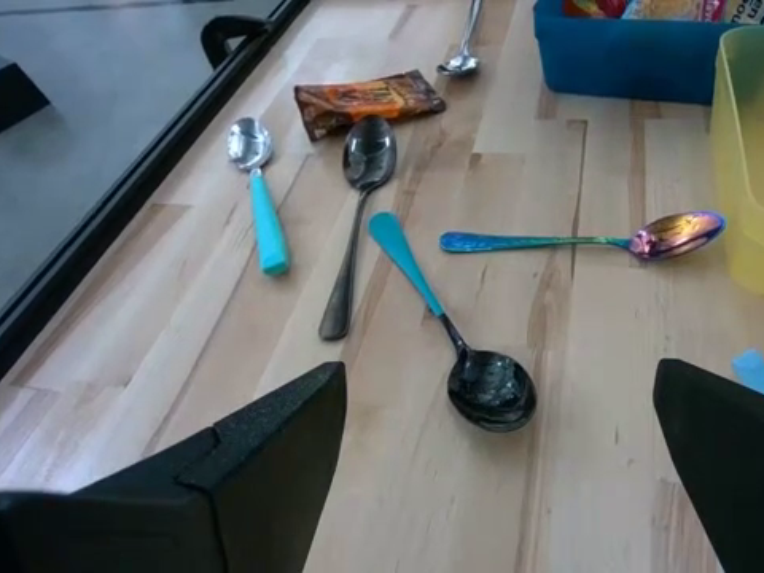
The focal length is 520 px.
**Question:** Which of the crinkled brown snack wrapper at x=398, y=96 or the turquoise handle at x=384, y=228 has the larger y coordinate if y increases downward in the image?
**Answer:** the turquoise handle

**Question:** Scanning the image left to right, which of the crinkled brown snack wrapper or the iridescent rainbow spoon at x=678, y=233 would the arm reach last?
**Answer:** the iridescent rainbow spoon

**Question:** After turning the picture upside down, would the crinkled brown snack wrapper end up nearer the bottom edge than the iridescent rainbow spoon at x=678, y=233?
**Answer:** yes

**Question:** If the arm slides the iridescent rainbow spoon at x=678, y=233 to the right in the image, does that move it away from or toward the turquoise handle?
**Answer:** away from

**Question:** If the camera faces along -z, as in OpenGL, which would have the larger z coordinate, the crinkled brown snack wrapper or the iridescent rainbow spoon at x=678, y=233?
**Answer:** the iridescent rainbow spoon

